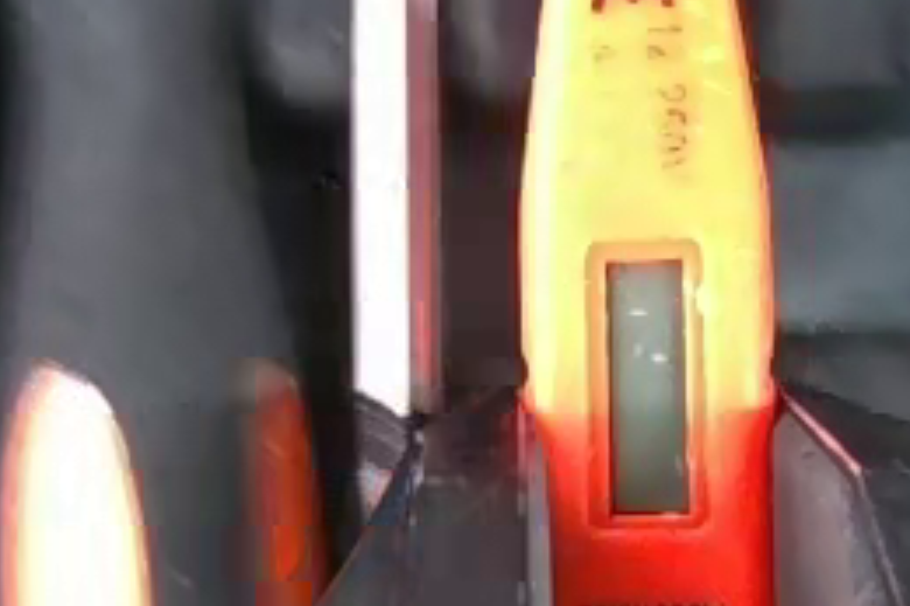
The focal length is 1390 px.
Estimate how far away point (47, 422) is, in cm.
9.5
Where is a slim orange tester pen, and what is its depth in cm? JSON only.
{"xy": [631, 394], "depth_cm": 9.1}
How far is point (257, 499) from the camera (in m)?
0.098
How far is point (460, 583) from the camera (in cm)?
7.4
